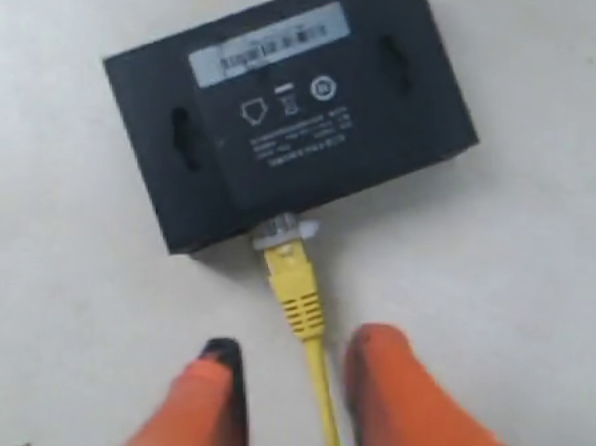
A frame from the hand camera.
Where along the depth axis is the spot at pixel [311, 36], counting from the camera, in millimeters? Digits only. 166
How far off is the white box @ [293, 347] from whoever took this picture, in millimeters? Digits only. no white box visible
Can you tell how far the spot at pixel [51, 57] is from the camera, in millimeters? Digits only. 192
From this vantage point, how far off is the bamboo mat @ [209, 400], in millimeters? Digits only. not found
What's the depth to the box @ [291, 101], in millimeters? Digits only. 166
